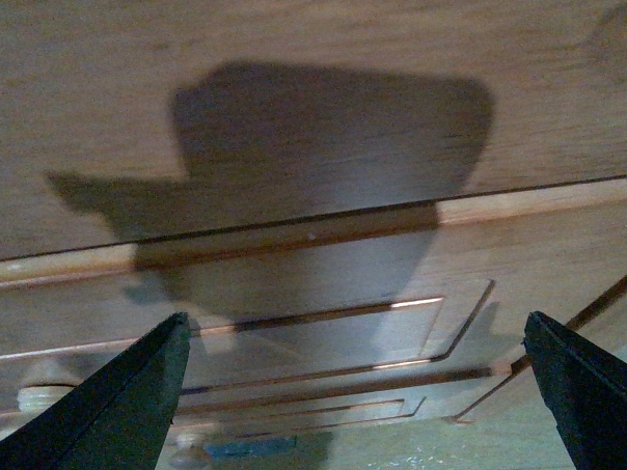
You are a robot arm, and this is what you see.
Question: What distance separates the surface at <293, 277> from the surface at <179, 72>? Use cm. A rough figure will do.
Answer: 5 centimeters.

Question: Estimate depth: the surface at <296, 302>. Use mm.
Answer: 111 millimeters.

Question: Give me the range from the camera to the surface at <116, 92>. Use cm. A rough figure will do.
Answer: 6 centimeters.

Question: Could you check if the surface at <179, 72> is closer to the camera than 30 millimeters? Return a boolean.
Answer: False

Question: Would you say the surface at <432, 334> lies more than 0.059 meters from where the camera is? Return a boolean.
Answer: True

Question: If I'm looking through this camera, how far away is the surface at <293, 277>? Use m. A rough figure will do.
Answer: 0.10 meters.

